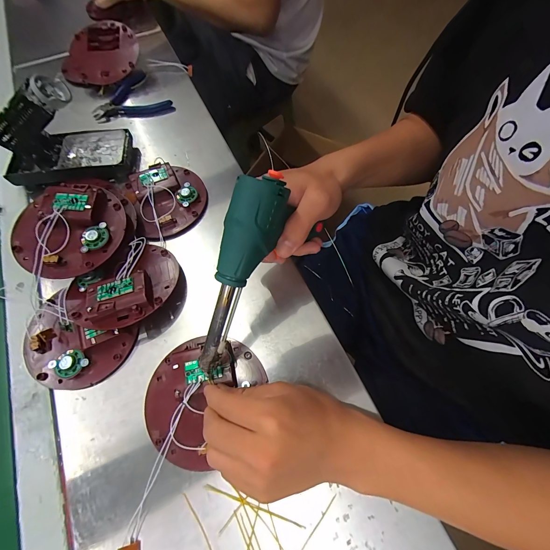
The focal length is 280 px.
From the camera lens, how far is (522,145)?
19.6 centimetres

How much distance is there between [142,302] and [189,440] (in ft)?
0.46

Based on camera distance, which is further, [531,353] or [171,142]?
[171,142]

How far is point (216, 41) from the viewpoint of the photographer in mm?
729

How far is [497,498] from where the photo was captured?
20.2 cm

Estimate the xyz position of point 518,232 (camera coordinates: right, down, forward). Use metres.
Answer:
(0.191, -0.033, 0.216)

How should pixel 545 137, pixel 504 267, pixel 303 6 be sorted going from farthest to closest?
pixel 303 6
pixel 504 267
pixel 545 137

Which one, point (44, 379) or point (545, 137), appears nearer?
point (545, 137)

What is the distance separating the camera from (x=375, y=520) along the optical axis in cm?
24.1

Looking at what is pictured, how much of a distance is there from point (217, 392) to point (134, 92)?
1.819 ft

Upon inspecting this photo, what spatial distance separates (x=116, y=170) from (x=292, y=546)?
0.48m

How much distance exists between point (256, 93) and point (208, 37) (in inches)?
6.90

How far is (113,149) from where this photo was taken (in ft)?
1.39

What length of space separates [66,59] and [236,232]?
0.62 metres

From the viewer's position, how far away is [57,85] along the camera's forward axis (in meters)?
0.34

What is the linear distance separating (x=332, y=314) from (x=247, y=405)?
27.6 centimetres

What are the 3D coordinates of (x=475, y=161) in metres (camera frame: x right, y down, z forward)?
(0.169, -0.096, 0.233)

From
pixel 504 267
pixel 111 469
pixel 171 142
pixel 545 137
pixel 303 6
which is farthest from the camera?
pixel 303 6

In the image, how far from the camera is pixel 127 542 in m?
0.24

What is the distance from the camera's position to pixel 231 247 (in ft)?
0.69

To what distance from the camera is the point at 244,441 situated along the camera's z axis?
201 millimetres

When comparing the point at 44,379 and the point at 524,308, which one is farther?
the point at 44,379

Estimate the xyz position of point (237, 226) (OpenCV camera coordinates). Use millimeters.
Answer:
(-28, -36, 205)
